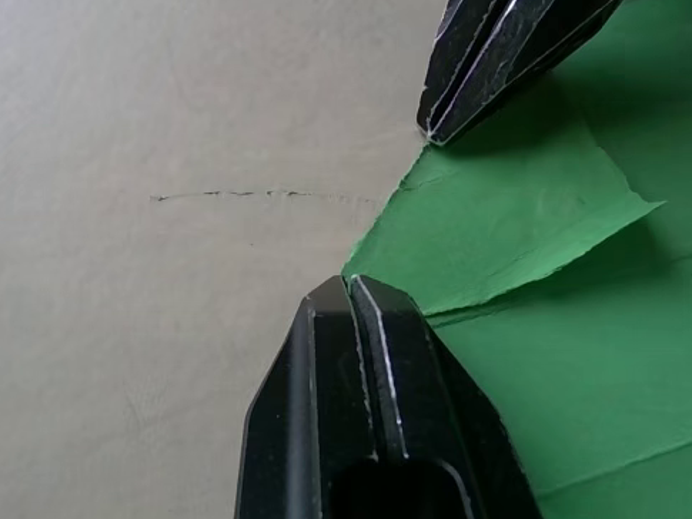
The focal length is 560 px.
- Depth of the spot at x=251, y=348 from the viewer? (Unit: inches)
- about 4.0 inches
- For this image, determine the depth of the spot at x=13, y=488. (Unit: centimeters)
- about 8.9 centimeters
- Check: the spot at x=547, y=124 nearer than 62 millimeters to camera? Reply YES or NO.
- NO
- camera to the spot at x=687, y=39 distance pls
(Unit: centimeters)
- about 14.1 centimeters
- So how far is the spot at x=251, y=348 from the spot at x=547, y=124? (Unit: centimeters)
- about 8.2 centimeters
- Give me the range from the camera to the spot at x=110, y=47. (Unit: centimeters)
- about 13.9 centimeters
